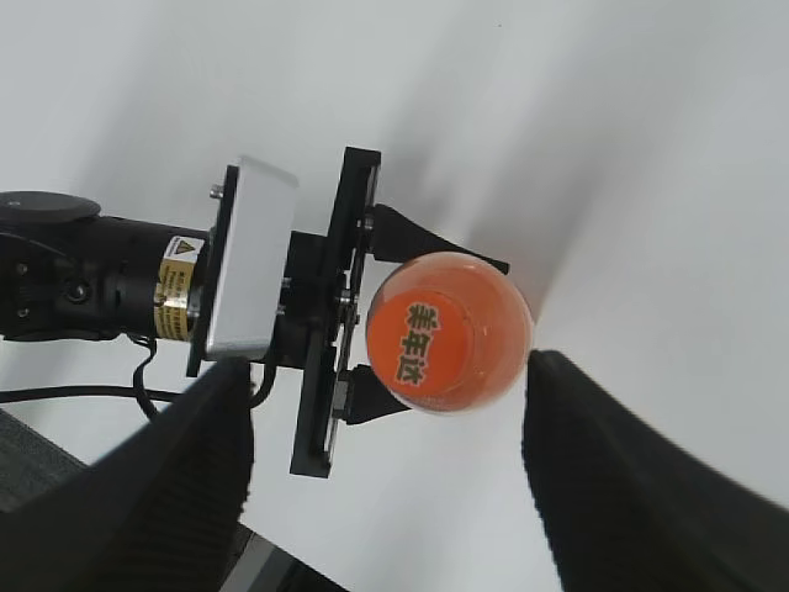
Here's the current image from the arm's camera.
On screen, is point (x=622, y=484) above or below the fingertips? below
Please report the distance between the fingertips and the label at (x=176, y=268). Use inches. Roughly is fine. 7 inches
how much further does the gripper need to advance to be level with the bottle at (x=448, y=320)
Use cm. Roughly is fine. 4 centimeters
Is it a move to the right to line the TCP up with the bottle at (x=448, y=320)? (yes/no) yes
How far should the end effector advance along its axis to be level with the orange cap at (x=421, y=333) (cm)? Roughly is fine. 4 centimeters
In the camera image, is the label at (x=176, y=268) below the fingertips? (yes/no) no
